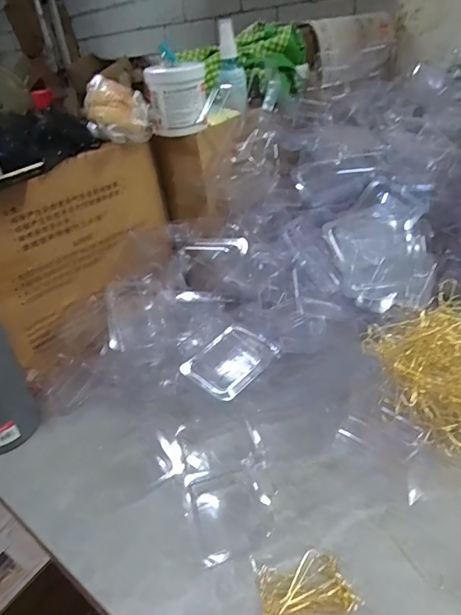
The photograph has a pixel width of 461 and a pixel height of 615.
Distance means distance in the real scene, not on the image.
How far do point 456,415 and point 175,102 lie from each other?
0.487m

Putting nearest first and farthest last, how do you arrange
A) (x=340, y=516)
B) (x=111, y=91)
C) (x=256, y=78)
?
(x=340, y=516)
(x=111, y=91)
(x=256, y=78)

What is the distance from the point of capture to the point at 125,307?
52.9cm

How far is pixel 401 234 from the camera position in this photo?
557mm

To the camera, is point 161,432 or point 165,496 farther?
point 161,432

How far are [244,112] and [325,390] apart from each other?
0.426 metres

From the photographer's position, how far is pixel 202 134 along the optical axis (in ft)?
1.931

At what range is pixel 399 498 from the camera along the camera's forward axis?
0.393 meters

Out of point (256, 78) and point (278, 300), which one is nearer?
point (278, 300)

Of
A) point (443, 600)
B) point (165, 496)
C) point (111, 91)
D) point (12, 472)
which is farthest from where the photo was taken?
point (111, 91)

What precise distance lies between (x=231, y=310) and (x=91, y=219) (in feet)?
0.748

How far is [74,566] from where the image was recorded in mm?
380

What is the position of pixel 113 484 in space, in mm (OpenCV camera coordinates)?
(-123, 186, 452)

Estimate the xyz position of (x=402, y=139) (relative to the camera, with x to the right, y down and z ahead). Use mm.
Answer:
(234, -229, 586)

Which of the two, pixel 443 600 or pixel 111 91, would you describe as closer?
pixel 443 600

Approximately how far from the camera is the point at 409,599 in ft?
1.073

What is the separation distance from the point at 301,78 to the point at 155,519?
652 millimetres

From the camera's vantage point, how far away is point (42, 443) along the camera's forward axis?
0.510 meters

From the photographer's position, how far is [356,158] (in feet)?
1.843

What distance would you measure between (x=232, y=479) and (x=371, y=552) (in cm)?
14.2

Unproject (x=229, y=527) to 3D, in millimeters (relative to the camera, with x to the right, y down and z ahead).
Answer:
(-1, 201, 392)

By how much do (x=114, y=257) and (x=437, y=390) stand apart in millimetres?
451

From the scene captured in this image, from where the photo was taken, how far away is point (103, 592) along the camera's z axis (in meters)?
0.361
